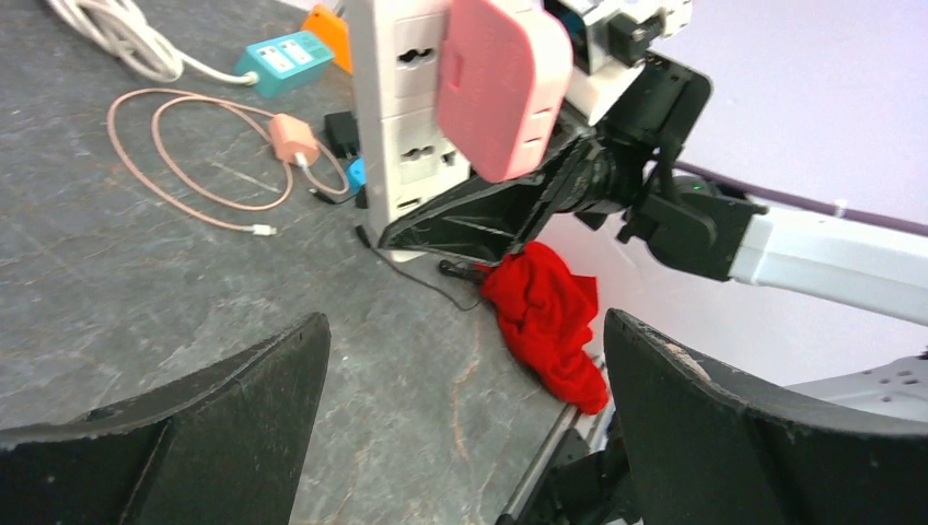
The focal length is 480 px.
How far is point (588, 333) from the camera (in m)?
0.676
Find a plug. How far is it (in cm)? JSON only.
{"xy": [288, 59], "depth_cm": 55.4}
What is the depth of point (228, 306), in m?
0.352
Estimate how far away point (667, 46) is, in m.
0.620
